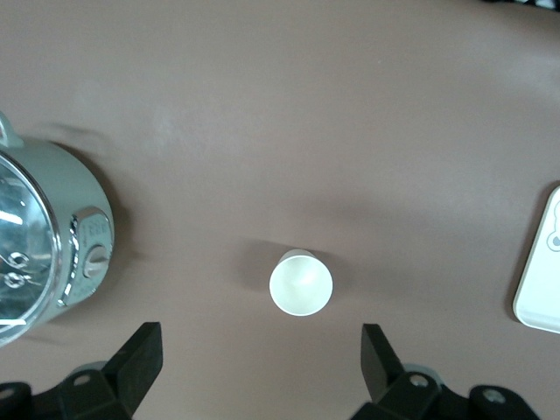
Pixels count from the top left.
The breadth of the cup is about 7.7 centimeters.
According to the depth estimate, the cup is 42.9 centimeters from the camera.
